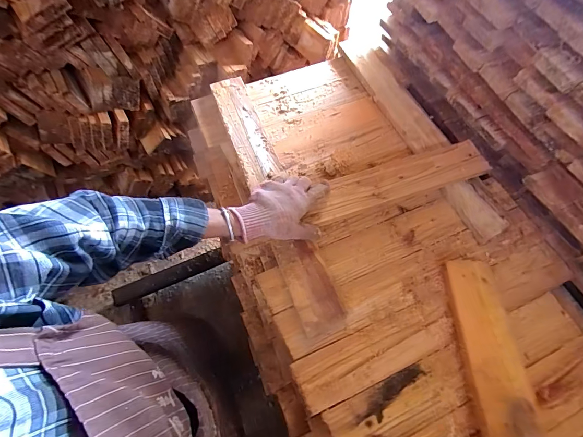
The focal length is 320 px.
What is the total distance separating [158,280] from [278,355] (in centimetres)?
83.2

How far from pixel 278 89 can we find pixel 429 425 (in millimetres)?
675

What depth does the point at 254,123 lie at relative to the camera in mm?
650

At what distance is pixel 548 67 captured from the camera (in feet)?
1.486

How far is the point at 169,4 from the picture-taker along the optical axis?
635mm

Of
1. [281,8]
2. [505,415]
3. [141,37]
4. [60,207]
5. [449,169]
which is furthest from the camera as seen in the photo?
[281,8]

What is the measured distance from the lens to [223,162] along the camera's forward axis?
2.196 ft

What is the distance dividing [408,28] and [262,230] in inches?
22.93

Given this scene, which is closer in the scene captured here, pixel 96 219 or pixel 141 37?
pixel 96 219

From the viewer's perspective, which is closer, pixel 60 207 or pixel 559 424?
pixel 60 207

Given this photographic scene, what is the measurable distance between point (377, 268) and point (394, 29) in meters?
0.563

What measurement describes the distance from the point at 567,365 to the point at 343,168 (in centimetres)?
46.3

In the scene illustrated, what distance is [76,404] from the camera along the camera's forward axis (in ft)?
0.720

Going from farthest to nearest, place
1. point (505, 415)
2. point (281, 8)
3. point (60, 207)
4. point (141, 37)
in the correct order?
point (281, 8) → point (141, 37) → point (505, 415) → point (60, 207)

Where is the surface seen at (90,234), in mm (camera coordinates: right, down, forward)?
(-194, 15, 307)

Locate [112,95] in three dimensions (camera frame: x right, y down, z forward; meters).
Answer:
(-0.387, -0.268, 0.691)

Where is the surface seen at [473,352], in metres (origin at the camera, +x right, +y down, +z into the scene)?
(0.254, 0.188, 0.444)

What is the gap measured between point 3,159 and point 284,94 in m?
0.623

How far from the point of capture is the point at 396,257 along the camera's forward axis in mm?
540

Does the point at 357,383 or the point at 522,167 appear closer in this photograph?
the point at 357,383

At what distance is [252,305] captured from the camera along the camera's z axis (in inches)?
23.90

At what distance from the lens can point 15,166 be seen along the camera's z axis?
2.290ft

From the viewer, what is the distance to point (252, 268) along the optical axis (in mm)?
568
